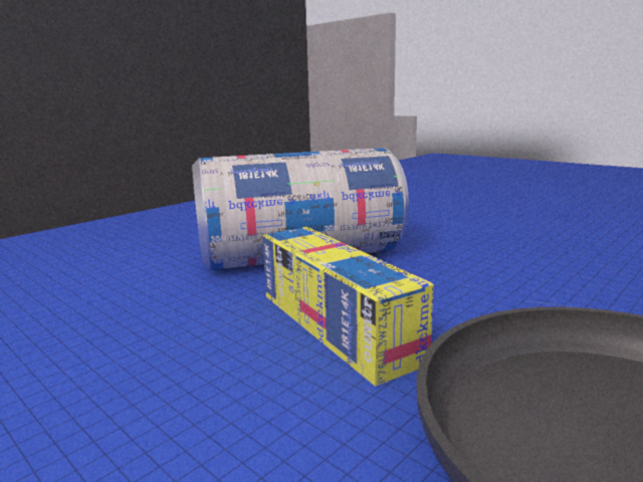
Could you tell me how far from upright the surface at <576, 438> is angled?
90 deg.
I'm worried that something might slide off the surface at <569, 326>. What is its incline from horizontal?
69 deg.
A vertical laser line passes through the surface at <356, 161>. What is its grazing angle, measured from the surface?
60 deg.
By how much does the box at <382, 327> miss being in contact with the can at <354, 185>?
0.02 m.
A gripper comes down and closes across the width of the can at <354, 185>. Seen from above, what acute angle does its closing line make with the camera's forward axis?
15 deg.
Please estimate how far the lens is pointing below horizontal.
17 deg.
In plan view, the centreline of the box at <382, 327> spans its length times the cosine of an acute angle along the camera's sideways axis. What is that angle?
60 deg.
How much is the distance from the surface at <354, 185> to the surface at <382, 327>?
0.12 m.
